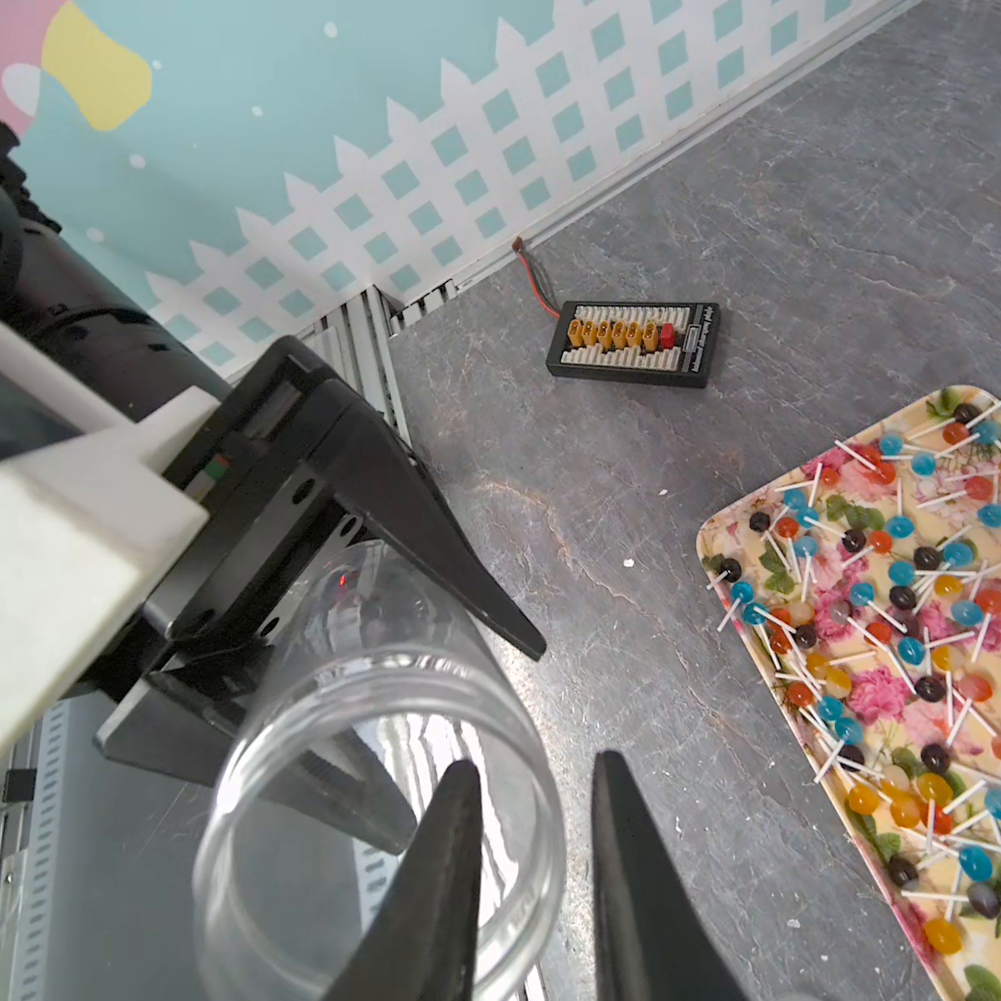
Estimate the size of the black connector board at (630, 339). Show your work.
True size ≈ 14.2 cm
Endpoints: (555, 333), (714, 346)
Size in pixels = √((714 − 555)² + (346 − 333)²) = 160 px
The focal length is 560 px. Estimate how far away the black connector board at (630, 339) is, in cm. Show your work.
Depth = focal length × true size ÷ size in pixels = 560 × 14.2 ÷ 160 = 49.7 cm
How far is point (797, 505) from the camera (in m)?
0.40
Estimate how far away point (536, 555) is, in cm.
46.9
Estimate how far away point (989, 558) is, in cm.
34.9
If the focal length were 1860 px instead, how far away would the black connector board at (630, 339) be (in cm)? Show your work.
Depth = focal length × true size ÷ size in pixels = 1860 × 14.2 ÷ 160 = 165.1 cm
